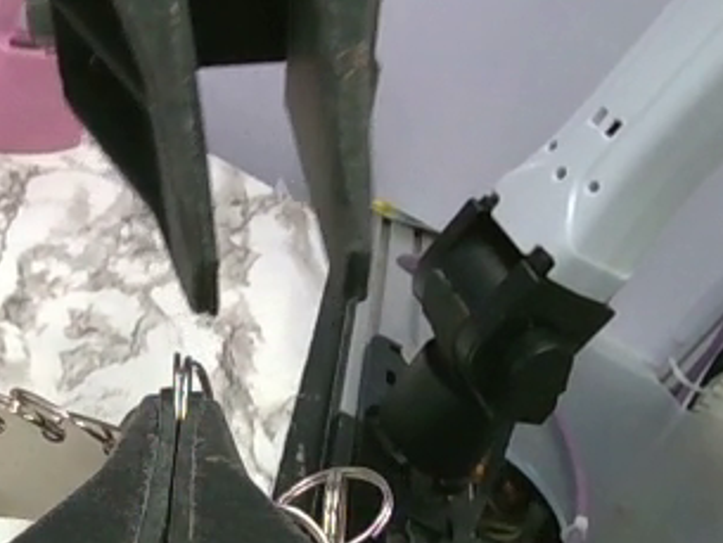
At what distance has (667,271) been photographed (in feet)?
2.575

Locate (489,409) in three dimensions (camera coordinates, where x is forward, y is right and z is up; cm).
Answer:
(47.6, 6.2, -6.9)

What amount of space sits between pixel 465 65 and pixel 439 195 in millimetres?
110

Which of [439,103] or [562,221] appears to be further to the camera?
[439,103]

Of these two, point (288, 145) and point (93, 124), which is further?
point (288, 145)

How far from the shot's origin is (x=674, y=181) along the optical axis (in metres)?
0.426

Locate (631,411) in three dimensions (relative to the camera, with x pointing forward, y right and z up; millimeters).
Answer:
(742, 204, -107)

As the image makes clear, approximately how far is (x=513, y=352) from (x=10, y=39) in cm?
34.7

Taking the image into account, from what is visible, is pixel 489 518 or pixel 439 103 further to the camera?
pixel 439 103

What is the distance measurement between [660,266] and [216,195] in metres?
0.363

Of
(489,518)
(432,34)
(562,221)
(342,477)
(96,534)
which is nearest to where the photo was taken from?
(96,534)

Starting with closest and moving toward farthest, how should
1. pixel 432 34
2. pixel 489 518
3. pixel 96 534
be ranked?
pixel 96 534, pixel 489 518, pixel 432 34

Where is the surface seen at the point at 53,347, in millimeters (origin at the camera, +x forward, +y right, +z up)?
(446, -153, -38)

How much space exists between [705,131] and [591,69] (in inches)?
12.83

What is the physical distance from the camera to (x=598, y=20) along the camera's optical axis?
2.326 ft

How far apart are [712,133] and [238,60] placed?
0.864 ft

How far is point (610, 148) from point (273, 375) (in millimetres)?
220

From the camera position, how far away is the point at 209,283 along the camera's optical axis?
0.159 m

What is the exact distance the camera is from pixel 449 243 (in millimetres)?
475

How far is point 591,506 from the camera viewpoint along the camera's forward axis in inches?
23.48

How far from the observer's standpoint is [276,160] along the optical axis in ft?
2.507

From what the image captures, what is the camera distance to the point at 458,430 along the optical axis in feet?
1.613

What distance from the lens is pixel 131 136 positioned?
0.605ft
